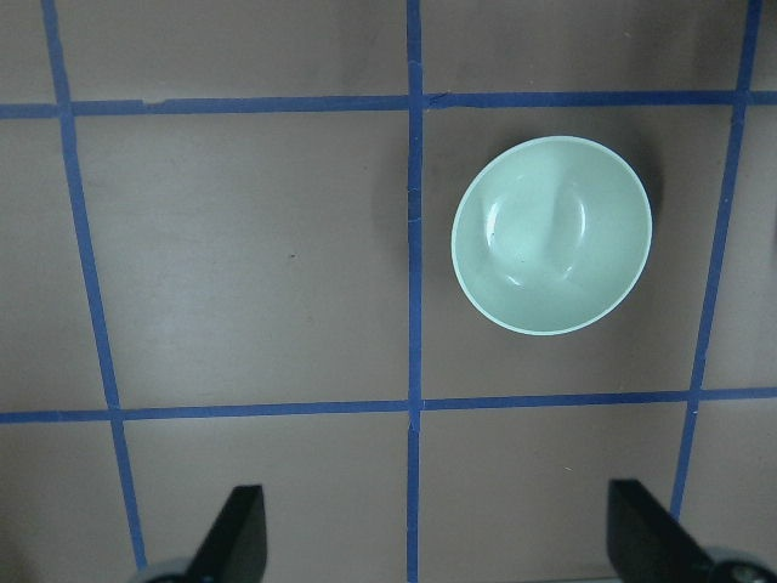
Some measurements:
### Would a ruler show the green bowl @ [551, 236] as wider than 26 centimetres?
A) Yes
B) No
B)

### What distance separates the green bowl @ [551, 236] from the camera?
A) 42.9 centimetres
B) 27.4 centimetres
A)

